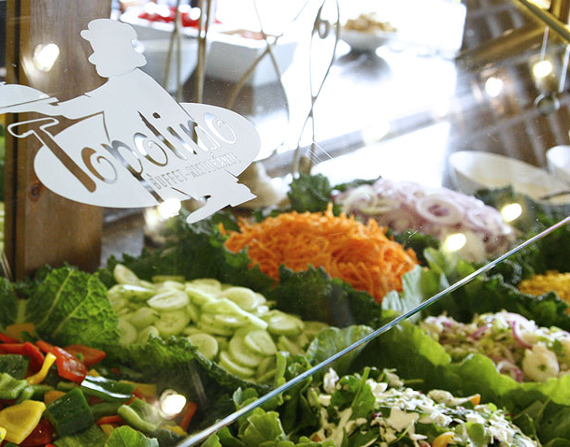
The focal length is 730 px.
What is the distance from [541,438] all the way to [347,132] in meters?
0.61

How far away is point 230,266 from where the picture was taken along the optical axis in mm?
1194

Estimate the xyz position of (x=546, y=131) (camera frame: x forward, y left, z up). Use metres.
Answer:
(1.70, -0.60, 0.21)

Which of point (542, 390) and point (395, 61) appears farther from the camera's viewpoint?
point (395, 61)

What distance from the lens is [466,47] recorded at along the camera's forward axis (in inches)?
69.0

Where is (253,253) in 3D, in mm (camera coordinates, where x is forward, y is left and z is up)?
(1241, 53, -52)

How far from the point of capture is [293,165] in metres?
1.09

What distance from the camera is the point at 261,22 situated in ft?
3.90

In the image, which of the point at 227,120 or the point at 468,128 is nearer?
the point at 227,120

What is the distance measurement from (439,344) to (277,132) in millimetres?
543

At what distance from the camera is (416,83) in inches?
59.9

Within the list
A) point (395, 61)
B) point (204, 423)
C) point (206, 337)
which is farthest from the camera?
point (395, 61)

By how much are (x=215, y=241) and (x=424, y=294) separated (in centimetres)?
34

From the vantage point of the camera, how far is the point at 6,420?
2.92 feet

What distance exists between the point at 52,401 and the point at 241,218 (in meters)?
0.38

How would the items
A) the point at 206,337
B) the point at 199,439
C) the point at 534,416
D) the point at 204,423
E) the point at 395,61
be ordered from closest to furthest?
the point at 199,439
the point at 204,423
the point at 206,337
the point at 534,416
the point at 395,61

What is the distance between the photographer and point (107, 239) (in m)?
1.04

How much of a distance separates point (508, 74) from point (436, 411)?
0.95 m

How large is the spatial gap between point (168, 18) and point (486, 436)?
0.80 metres

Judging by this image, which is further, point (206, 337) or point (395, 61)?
point (395, 61)

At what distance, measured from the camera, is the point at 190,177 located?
89 centimetres

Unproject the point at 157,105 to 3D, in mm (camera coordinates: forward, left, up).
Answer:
(915, 161, 149)

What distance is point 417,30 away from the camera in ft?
5.42
